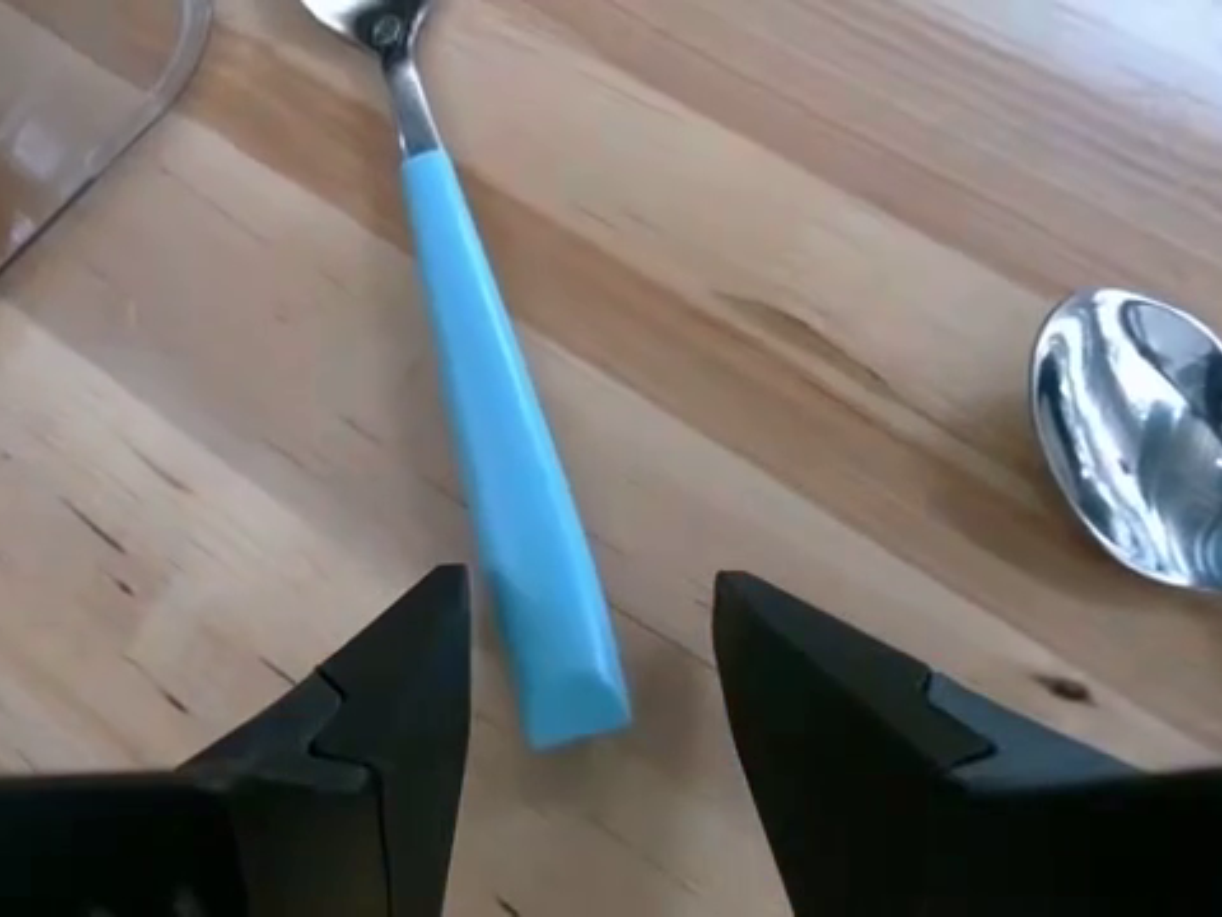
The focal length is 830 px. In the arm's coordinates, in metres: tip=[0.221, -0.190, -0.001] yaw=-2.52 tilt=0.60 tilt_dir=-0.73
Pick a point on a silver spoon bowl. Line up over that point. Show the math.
Silver spoon bowl: at (1151, 472)
Where the gripper would land: (616, 598)
Gap right in the picture: about 0.070 m
Gap up in the picture: about 0.016 m
Picture right, in the arm's axes = (cos(yaw), sin(yaw)) = (cos(-2.52), sin(-2.52)) = (-0.813, -0.582)
Picture up, in the arm's axes = (-sin(yaw), cos(yaw)) = (0.582, -0.813)
Move = gap right * picture right + gap up * picture up = 0.070 * (-0.813, -0.582) + 0.016 * (0.582, -0.813) = (-0.048, -0.054) m
Target = tip + move = (0.221, -0.190) + (-0.048, -0.054) = (0.173, -0.244) m
Length of the move = sqrt((-0.048)^2 + (-0.054)^2) = 0.072 m
Already lined up (within 0.02 m)? 0.072 >= 0.02, so no
